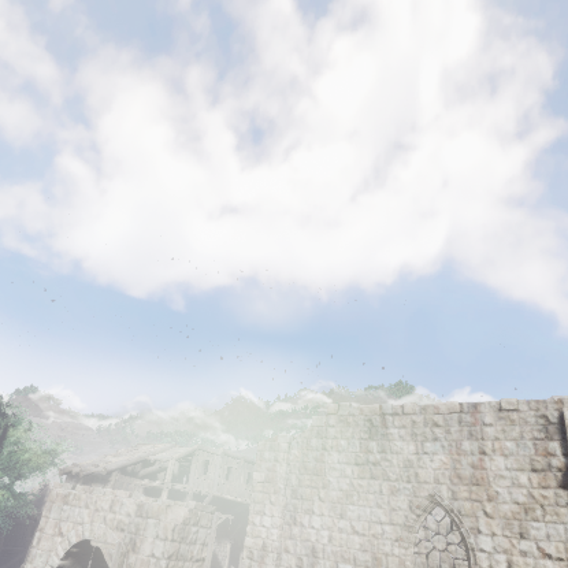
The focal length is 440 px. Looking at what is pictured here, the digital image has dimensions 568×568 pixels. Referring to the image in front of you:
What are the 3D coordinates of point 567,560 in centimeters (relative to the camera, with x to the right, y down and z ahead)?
(678, 673, 994)

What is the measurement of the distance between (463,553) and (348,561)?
32.3 ft

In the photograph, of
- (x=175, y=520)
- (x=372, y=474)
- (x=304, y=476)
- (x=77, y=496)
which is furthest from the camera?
(x=77, y=496)

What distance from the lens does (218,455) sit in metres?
29.1

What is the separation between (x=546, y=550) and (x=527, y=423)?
3.20 meters

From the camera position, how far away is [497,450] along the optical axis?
11962 mm

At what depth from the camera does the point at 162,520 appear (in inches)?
614

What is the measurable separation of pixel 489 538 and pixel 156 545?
11.5 m

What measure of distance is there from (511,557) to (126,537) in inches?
531

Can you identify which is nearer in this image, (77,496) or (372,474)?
(372,474)

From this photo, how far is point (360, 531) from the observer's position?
12585 millimetres

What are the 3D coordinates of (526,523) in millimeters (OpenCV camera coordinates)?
(6205, 6265, 10731)

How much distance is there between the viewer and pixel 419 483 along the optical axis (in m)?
12.5

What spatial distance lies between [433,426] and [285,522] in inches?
231

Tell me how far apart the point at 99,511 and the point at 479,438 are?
15.2m

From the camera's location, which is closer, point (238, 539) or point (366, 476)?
point (366, 476)

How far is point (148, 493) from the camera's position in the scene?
2869 cm

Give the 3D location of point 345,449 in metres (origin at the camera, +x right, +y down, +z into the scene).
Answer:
(2.05, 5.74, 14.19)

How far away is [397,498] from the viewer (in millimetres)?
12594

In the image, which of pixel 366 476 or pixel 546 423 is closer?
pixel 546 423

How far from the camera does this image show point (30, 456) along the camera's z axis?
103 feet

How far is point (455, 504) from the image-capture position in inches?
463

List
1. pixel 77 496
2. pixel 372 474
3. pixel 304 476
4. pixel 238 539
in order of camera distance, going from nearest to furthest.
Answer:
pixel 372 474, pixel 304 476, pixel 77 496, pixel 238 539
